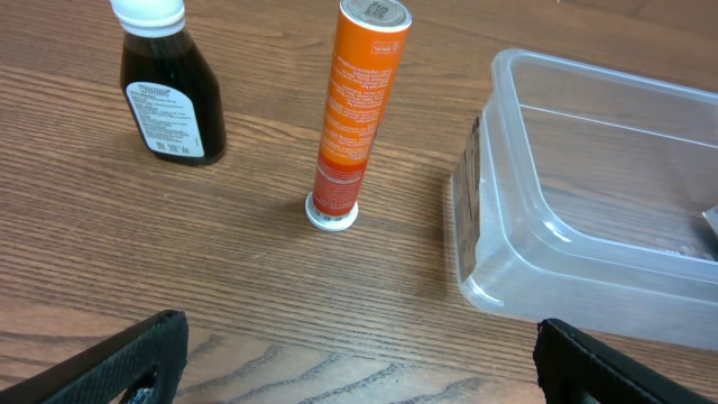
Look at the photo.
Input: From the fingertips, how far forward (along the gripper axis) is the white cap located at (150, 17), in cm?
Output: 11.2
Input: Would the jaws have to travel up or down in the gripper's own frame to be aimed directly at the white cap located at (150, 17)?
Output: up
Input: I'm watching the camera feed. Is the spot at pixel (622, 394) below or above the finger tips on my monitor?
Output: Below.
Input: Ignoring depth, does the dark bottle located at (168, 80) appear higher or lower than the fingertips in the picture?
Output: Higher.
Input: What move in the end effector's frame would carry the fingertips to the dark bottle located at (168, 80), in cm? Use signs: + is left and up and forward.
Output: (+9.9, +4.7, +12.5)
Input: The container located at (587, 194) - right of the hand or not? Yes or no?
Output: Yes.
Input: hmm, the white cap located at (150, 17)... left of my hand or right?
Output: left
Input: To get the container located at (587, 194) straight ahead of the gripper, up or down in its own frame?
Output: down
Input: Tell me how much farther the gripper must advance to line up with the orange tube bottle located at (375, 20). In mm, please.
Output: 74
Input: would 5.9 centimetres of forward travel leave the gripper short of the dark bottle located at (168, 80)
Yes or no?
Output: Yes.
